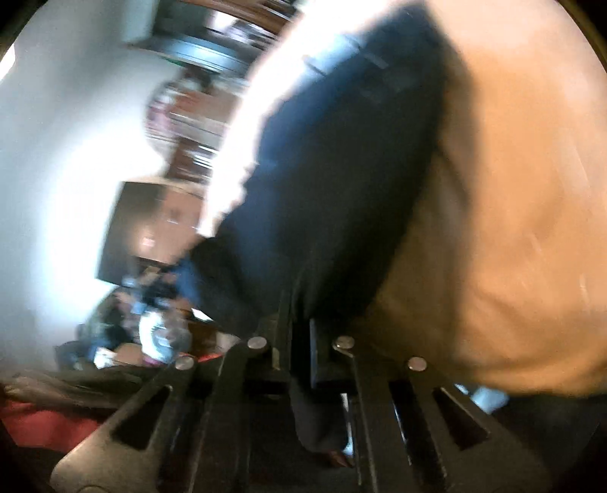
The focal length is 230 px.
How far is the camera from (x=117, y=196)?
1520 mm

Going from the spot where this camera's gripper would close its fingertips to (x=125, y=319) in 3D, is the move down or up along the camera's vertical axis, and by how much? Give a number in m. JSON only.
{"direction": "down", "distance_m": 0.538}

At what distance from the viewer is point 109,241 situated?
1.406 meters

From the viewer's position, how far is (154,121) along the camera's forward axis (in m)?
1.628

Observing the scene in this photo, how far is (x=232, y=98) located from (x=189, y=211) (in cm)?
121.6

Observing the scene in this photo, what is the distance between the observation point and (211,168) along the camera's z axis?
193.9 cm

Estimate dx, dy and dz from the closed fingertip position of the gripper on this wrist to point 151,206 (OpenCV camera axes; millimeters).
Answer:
(-1163, -302, 1401)

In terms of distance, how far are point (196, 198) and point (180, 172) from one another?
52.4 cm

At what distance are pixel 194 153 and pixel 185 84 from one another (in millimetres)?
817

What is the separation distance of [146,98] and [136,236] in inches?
60.05

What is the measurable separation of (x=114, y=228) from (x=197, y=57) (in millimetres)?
2047

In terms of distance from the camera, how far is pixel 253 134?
0.665m

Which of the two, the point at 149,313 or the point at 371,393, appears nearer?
the point at 371,393

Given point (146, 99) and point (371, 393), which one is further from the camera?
point (146, 99)

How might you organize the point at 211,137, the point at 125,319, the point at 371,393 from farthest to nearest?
the point at 211,137 > the point at 125,319 > the point at 371,393

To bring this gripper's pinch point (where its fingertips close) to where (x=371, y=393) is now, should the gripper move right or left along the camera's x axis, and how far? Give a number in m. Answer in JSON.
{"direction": "right", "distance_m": 0.020}

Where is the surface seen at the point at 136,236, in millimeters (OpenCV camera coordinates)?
(-1249, -33, 1447)

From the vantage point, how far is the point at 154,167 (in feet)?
5.702

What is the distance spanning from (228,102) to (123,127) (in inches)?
43.90

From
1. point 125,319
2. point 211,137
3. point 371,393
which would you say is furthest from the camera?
point 211,137

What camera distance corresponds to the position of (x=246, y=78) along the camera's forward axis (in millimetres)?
2026

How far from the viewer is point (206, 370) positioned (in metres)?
0.067

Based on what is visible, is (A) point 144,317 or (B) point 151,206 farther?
(B) point 151,206

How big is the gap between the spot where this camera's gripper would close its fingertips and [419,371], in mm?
79

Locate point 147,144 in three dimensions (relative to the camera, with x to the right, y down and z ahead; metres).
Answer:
(-1.453, -0.913, 1.712)

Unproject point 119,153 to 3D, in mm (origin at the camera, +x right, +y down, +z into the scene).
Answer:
(-1700, -822, 1558)

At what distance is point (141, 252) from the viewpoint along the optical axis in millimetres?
1416
